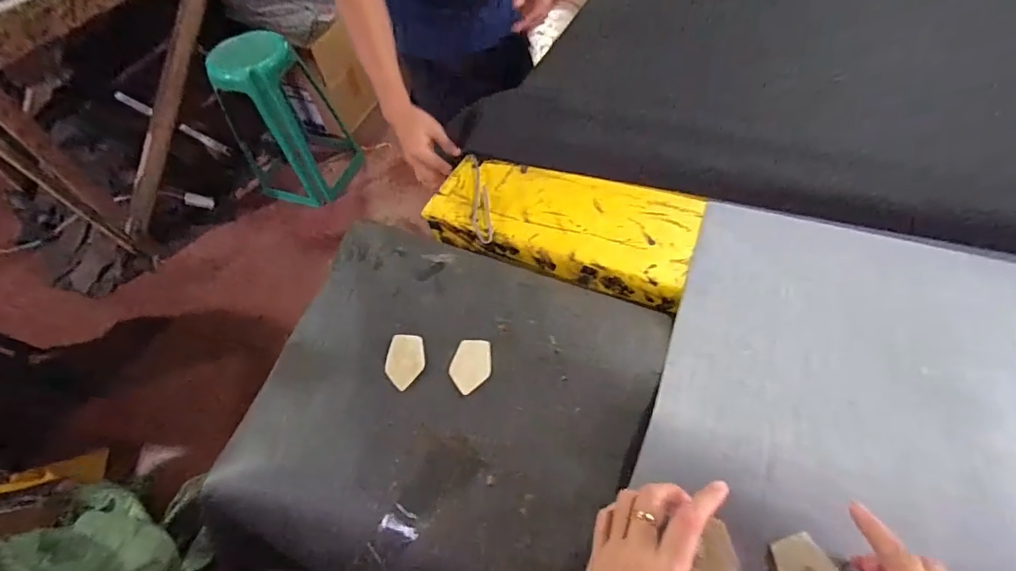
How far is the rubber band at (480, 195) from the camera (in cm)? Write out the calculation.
Edge pixels: (472, 156), (485, 244)
Real span ≈ 12.3 cm
Apparent span = √((485 - 472)² + (244 - 156)²) = 89 px
Focal length ≈ 460 px
Depth = focal length · real span / apparent span = 460 · 12.3 / 89 = 63.6 cm
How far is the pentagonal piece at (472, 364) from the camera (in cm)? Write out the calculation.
Edge pixels: (467, 339), (467, 395)
Real span ≈ 5.4 cm
Apparent span = 395 - 339 = 56 px
Depth = focal length · real span / apparent span = 460 · 5.4 / 56 = 44.4 cm
